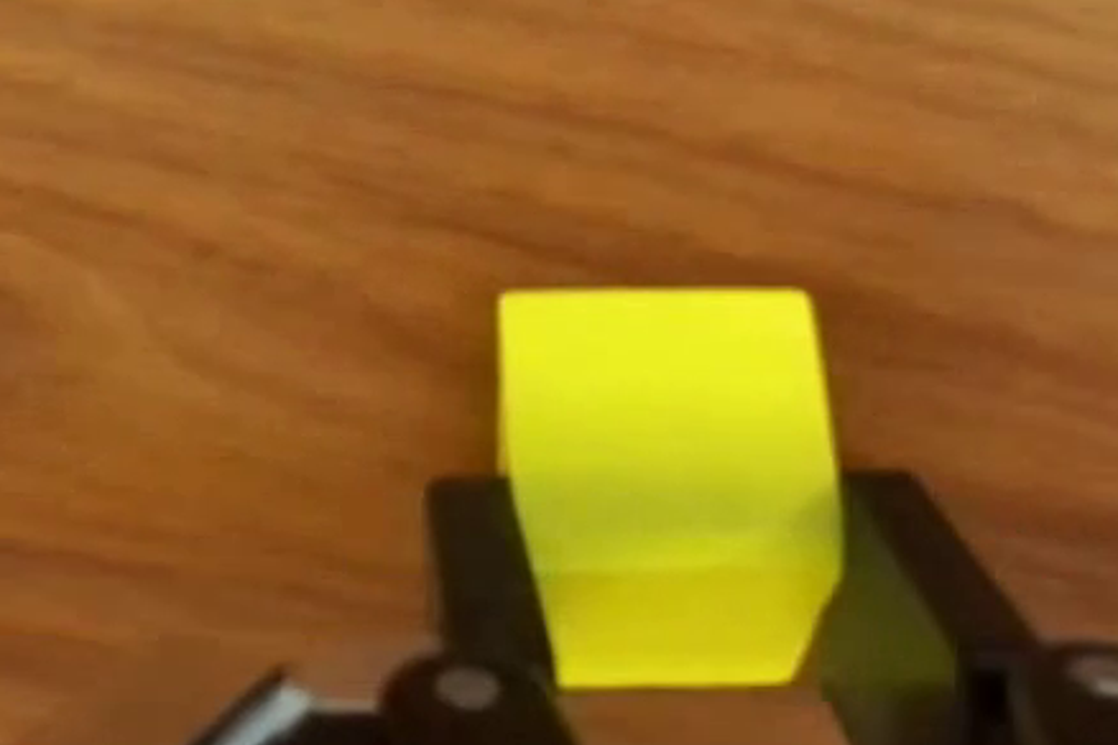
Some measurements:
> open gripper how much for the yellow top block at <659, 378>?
2.8 centimetres
